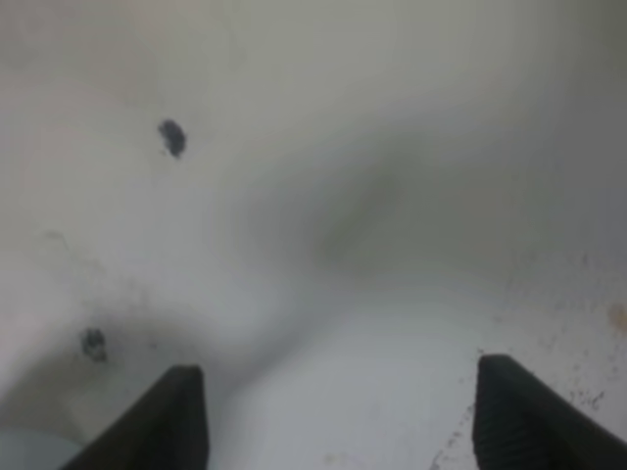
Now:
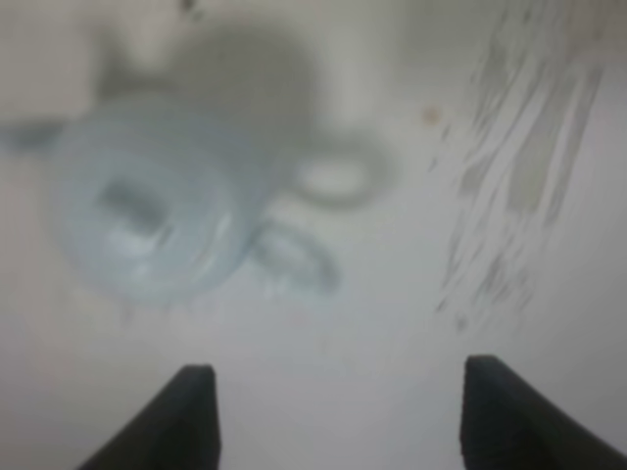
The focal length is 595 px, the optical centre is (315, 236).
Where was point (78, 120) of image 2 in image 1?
out of view
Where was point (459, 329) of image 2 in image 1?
out of view
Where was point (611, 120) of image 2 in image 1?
out of view
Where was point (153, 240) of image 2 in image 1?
out of view
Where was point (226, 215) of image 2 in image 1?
out of view
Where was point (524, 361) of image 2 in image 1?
out of view
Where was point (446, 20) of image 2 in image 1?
[387, 436]
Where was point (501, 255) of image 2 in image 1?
out of view
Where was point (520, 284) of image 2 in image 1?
out of view
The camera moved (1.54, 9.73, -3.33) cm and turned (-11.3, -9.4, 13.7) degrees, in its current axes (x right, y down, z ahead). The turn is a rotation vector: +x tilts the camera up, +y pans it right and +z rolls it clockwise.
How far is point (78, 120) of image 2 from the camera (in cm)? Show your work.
Match in image 1: out of view, so can't triangulate
Depth ≈ 24.3 cm
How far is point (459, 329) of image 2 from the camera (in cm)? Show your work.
Match in image 1: out of view, so can't triangulate
Depth ≈ 26.2 cm
